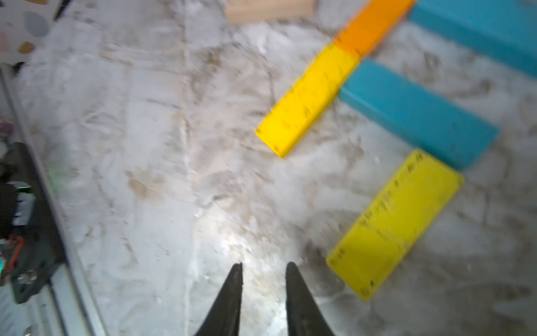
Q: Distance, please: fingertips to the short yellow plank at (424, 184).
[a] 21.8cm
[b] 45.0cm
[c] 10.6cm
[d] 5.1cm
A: c
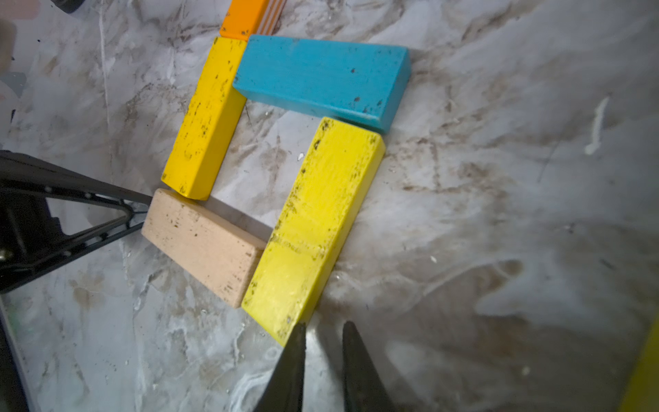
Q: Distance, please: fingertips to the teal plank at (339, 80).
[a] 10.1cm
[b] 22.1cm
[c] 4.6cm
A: a
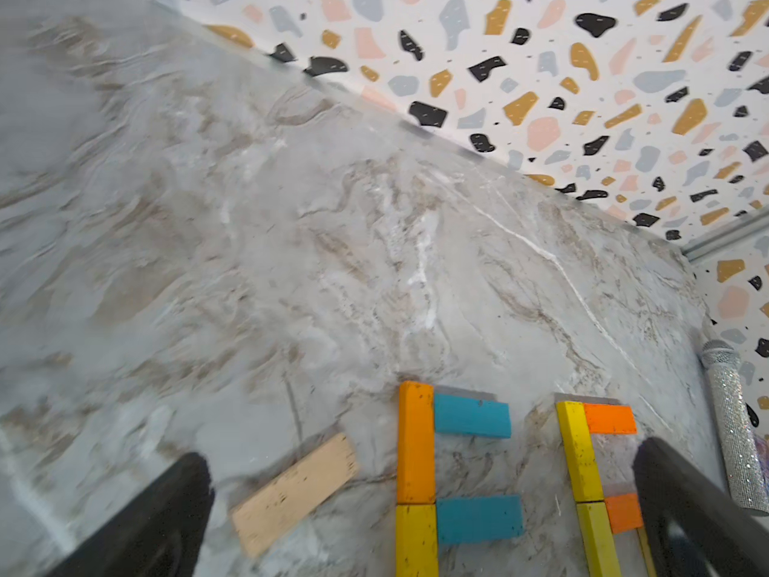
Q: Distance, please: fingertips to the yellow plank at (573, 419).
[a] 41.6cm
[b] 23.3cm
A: a
